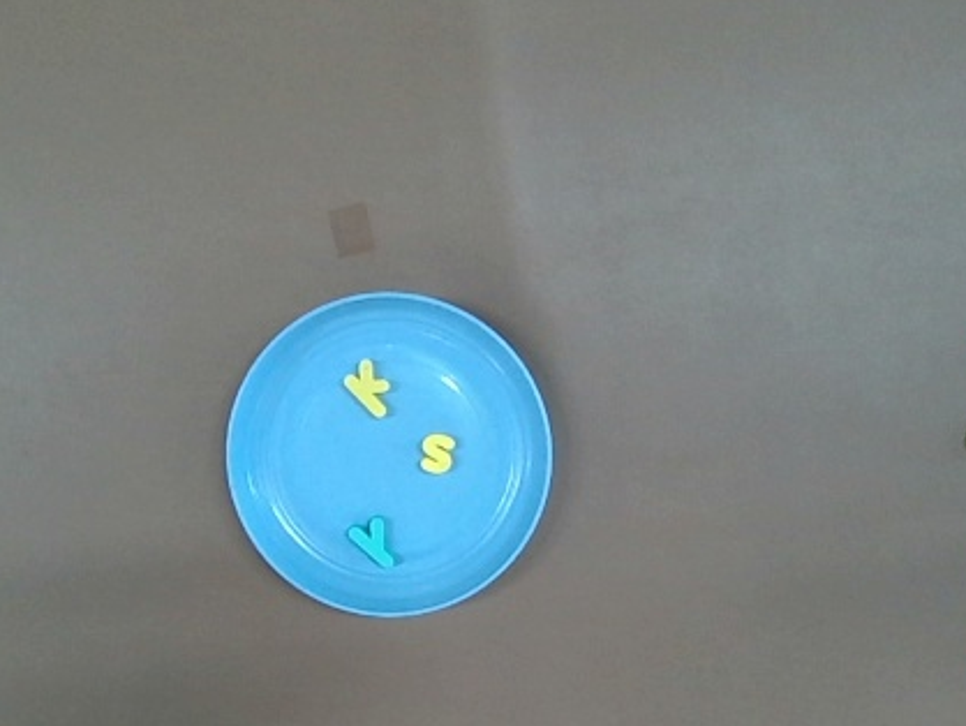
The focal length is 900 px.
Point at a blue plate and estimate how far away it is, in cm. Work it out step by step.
Pixel: (391, 502)
Opposite edges: (227, 455), (551, 455)
Span in the image = 551 − 227 = 324 px
Actual span ≈ 19.7 cm
Distance from the camera = focal length × actual span / span in the image = 900 × 19.7 / 324 = 54.7 cm
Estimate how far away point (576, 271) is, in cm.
55.0
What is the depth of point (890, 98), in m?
0.533
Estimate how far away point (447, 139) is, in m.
0.543
